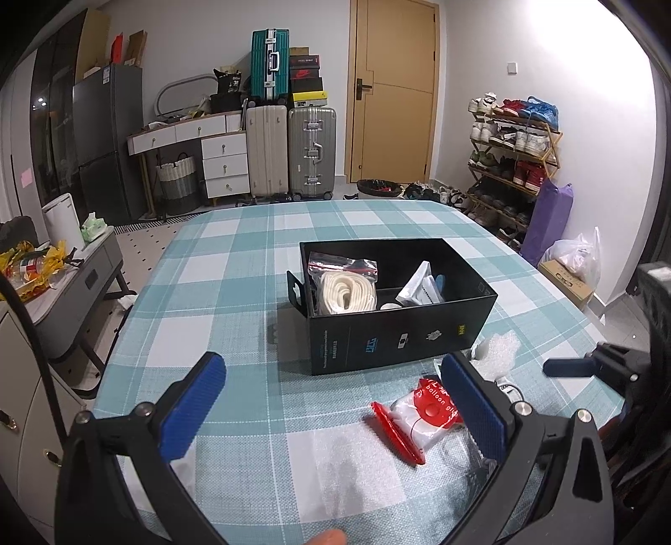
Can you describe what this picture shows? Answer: A table with a blue-green and white checked cloth stands in a room, holding a black open box and a red and white packet, with gripper jaws in the foreground. Behind it are suitcases, a white desk with drawers, a wooden door and a rack full of shoes. A dark fridge stands on the left side.
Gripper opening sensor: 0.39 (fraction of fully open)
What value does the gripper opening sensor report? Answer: The gripper opening sensor reports 0.39 of fully open.
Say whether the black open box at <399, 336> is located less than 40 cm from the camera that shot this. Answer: Yes.
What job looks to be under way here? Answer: Packing small items into a box
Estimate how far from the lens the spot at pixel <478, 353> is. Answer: It's 19.8 cm away.
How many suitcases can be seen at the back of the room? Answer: There are three suitcases.
